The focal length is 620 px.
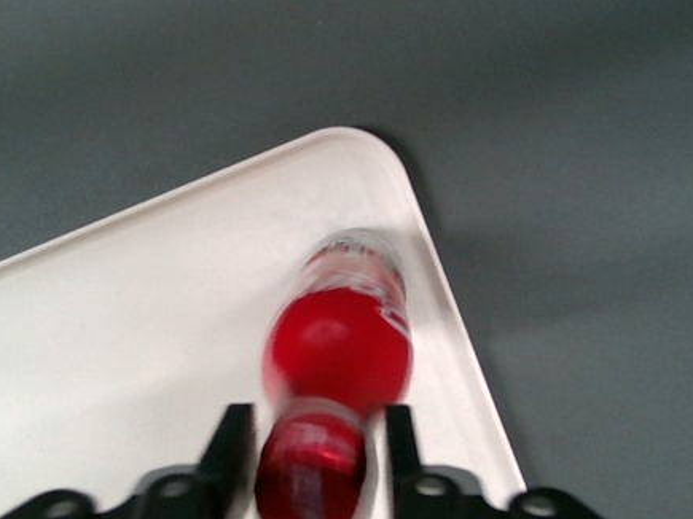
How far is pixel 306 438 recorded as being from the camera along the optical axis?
140 mm

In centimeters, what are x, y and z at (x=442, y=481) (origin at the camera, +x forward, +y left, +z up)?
(11.0, -1.7, -3.9)

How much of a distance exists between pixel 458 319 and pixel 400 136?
0.10 metres

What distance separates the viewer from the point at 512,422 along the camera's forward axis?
32.6 centimetres

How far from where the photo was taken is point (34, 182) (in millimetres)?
324

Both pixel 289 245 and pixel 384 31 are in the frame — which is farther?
pixel 289 245

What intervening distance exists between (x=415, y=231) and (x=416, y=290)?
0.03 m

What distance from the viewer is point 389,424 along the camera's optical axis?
13.9cm

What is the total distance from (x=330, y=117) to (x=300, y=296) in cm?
12.6

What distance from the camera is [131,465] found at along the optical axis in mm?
350

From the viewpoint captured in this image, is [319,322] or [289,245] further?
[289,245]

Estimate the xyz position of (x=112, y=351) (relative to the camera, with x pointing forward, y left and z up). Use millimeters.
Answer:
(338, 128, -50)

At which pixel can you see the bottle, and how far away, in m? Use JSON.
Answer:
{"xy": [338, 341], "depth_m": 0.189}

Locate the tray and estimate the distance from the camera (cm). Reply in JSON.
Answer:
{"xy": [72, 355], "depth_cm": 34.1}

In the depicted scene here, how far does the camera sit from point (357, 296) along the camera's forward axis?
0.670ft

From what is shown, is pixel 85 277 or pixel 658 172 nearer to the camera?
pixel 658 172

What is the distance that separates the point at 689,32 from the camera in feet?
0.93

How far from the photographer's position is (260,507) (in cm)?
14.0

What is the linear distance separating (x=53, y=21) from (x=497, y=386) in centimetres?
29.7
